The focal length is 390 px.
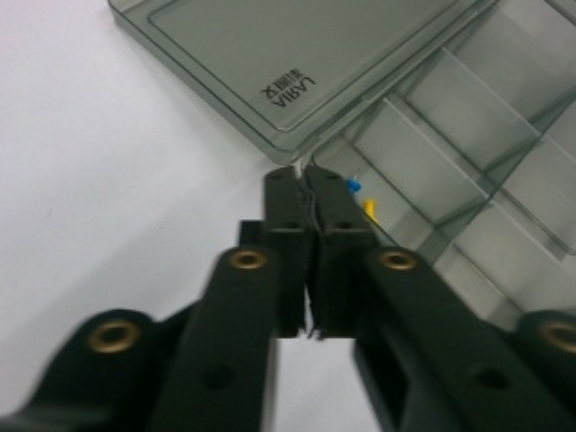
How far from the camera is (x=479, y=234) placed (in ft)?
0.614

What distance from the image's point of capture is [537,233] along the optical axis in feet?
0.718

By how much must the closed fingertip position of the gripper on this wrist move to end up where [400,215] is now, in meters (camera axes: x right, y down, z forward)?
(0.052, -0.007, 0.092)

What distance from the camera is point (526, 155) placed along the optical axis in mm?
186

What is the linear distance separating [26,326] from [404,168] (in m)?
0.182

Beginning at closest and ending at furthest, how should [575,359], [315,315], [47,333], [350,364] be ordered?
[575,359], [315,315], [47,333], [350,364]

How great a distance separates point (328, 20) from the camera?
0.237 meters

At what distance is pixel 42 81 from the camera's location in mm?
188

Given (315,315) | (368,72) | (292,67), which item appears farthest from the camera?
(368,72)

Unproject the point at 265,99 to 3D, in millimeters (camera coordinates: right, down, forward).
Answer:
(-11, -57, 190)

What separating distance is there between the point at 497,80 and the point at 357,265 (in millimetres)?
211

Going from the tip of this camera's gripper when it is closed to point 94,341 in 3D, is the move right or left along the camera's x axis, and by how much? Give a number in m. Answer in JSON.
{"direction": "left", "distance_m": 0.035}

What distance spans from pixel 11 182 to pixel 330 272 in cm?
16.2

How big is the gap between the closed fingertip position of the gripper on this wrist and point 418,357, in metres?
0.060

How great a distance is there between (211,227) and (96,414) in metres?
0.137

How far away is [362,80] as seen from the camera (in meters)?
0.206

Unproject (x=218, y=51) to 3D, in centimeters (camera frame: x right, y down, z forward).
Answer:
(-3.8, -9.0, 21.1)

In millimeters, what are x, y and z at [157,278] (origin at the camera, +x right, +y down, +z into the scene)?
(-58, 27, 170)

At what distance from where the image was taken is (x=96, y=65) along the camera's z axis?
197 mm

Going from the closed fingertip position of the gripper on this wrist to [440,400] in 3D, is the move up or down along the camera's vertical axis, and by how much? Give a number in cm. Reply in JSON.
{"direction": "down", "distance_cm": 1.7}

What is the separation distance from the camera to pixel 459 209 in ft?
0.606

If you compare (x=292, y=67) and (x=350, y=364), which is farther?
(x=292, y=67)

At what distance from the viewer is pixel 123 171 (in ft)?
0.596

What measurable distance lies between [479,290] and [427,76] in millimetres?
114

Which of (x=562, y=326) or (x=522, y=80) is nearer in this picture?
(x=562, y=326)

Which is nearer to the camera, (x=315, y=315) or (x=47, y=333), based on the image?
(x=315, y=315)

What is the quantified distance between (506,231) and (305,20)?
6.36 inches
